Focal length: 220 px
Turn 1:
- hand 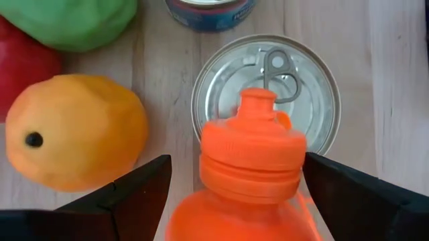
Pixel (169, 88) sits 0.168 m from the camera.
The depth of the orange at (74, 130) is 0.099 m.
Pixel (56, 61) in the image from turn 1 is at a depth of 0.151 m.
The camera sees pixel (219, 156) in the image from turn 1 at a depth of 0.089 m.
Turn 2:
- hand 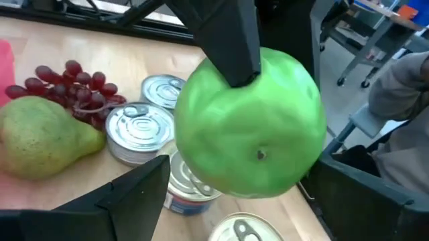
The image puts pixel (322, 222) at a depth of 0.297 m.
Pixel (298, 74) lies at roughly 0.088 m from the camera.
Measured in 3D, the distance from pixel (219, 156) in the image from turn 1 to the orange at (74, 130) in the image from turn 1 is 0.068 m.
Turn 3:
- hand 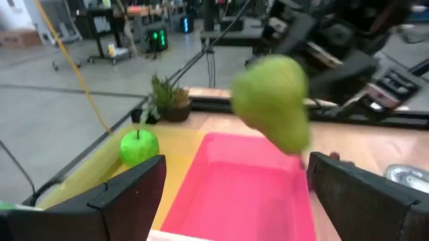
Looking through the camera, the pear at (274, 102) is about 0.124 m away.
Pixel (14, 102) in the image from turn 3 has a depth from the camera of 2.773 m.
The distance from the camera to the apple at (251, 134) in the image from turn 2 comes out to 0.085 m.
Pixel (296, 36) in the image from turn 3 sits 0.218 m from the camera.
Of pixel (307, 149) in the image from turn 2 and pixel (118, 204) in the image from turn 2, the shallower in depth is pixel (118, 204) in the image from turn 2.
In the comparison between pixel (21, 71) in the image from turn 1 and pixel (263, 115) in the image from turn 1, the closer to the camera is pixel (263, 115) in the image from turn 1.
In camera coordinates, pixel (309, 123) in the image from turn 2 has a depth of 0.084 m.
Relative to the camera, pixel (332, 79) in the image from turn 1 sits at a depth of 0.128 m.
